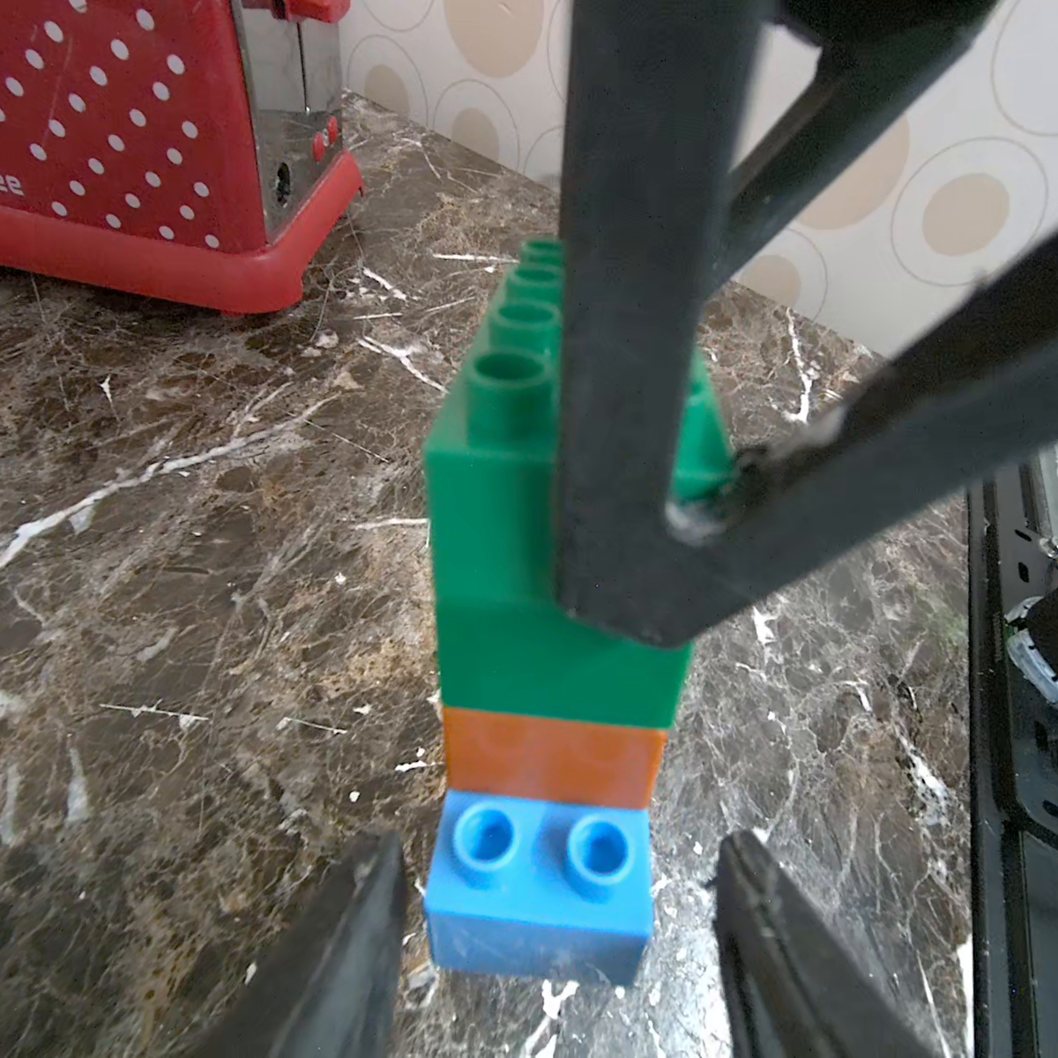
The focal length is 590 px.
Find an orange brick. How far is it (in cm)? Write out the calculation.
Position in the image: (512, 755)
Edge pixels: (446, 748), (658, 770)
Span in the image = √((658 - 446)² + (770 - 748)²) = 213 px
Actual span ≈ 3.0 cm
Distance from the camera = focal length · actual span / span in the image = 590 · 3.0 / 213 = 8.3 cm
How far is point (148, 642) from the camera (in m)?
0.222
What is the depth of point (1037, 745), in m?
0.284
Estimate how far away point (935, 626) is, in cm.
32.6
